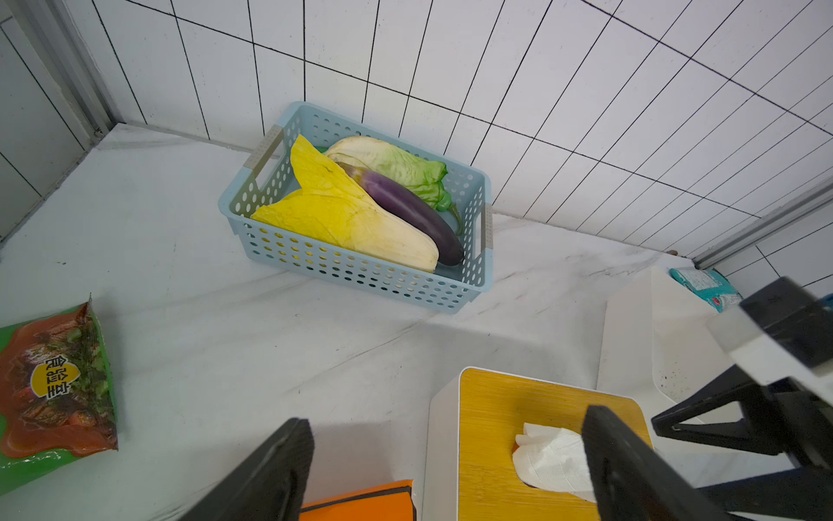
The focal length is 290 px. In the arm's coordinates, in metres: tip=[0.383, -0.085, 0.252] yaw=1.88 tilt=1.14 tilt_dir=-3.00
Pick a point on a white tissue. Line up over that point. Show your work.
White tissue: pixel (551, 460)
Spot straight below the gripper: (343, 470)
Error right in the image ≈ 0.155 m
Error up in the image ≈ 0.005 m
Image right, in the arm's axes = (cos(yaw), sin(yaw)) = (cos(1.88), sin(1.88)) = (-0.304, 0.953)
Image up, in the arm's axes = (-sin(yaw), cos(yaw)) = (-0.953, -0.304)
Move = error right * image right + error up * image up = 0.155 * (-0.304, 0.953) + 0.005 * (-0.953, -0.304) = (-0.052, 0.146) m
Target = tip + move = (0.383, -0.085) + (-0.052, 0.146) = (0.331, 0.061) m
Distance to move = sqrt((-0.052)^2 + 0.146^2) = 0.155 m
Lined up already (within 0.02 m)? 0.155 >= 0.02, so no
